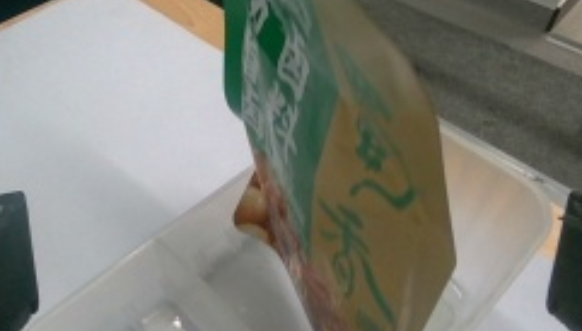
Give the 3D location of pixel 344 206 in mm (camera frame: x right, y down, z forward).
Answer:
(15, 12, 153)

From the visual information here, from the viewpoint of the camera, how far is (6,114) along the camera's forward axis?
0.399 meters

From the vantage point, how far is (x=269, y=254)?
1.065 feet

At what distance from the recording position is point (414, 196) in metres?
0.119

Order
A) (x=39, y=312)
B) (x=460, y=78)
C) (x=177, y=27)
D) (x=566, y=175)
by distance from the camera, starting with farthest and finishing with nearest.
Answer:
1. (x=460, y=78)
2. (x=566, y=175)
3. (x=177, y=27)
4. (x=39, y=312)

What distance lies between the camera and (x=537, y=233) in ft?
0.795

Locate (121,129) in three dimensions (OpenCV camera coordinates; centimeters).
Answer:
(-13.0, -2.8, 39.4)

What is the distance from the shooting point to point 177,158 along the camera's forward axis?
0.378 metres

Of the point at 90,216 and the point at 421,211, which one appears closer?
the point at 421,211

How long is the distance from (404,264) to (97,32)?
0.422 meters

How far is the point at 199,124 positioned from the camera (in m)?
0.401

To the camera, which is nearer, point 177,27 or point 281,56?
point 281,56

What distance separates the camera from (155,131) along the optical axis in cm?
39.4

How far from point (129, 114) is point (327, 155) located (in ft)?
0.946

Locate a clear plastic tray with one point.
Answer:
[134, 288]

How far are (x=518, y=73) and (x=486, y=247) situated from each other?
133.3 cm

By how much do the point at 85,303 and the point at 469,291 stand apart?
0.209 metres

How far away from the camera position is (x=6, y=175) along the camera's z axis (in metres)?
0.360
